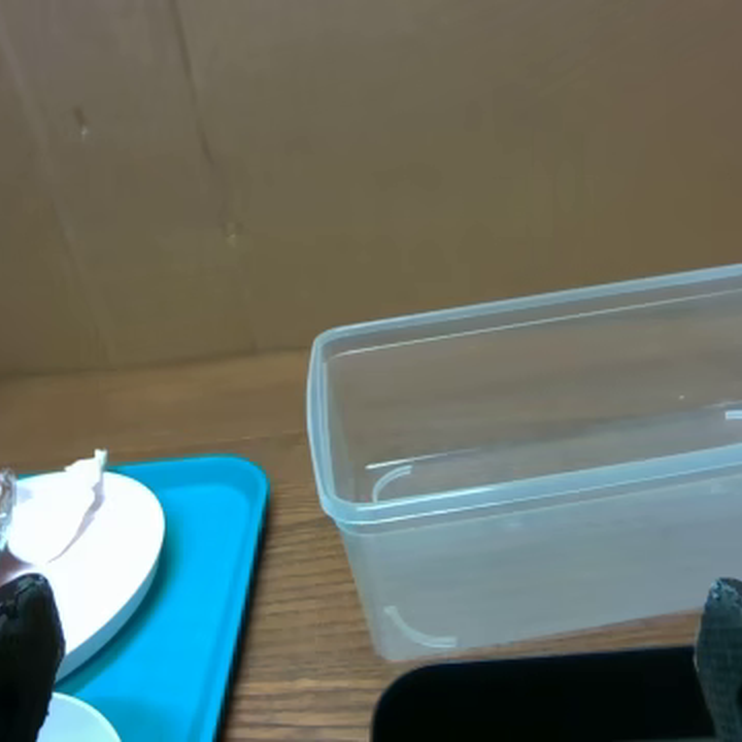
Input: What is the forward (approach-axis) distance from the jaw tips to the plate at pixel <99, 576>? Use millimeters.
Output: 218
Input: What's the distance between the gripper's fingertips and the teal tray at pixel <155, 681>? Use millimeters.
Output: 266
Input: Do we move right or left to line up with the plate at pixel <99, 576>?
Output: left
